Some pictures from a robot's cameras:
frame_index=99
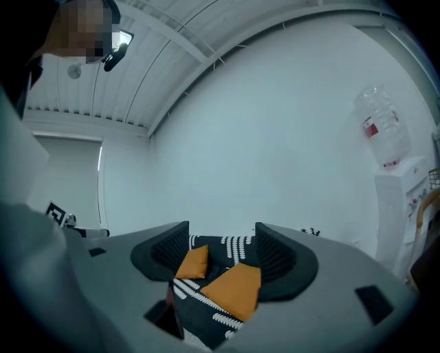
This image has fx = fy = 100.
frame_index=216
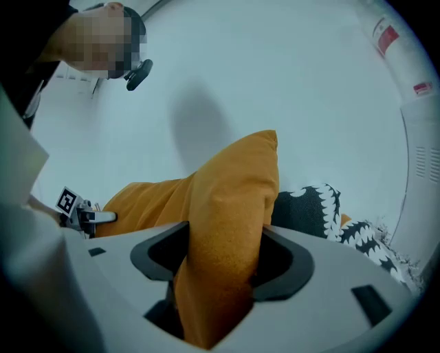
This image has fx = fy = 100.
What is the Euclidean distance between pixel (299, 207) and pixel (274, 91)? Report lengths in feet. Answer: 1.0
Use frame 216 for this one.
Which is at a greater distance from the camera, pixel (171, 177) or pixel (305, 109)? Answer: pixel (171, 177)
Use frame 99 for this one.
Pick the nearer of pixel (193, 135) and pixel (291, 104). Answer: pixel (291, 104)
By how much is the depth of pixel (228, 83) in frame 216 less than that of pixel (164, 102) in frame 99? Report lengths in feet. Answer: 4.0
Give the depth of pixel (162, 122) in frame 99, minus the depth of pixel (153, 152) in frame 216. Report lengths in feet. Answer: 4.6
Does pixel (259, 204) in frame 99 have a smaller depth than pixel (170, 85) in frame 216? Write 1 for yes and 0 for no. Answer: 0
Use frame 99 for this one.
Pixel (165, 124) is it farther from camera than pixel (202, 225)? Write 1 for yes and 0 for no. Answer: 1
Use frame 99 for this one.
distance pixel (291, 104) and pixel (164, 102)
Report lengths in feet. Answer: 6.3
